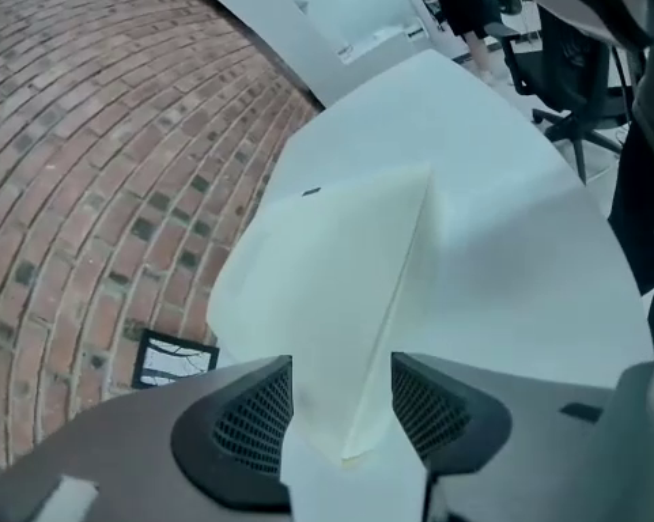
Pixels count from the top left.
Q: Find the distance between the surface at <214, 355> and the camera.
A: 37.9 centimeters
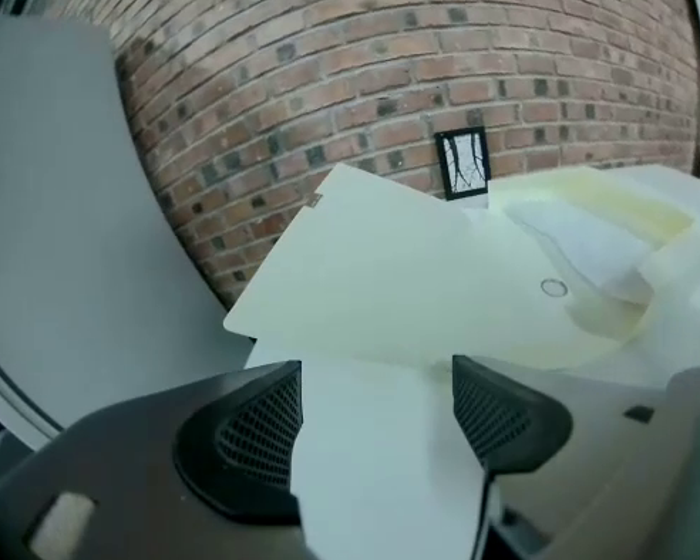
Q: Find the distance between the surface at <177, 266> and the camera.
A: 49.9 centimeters
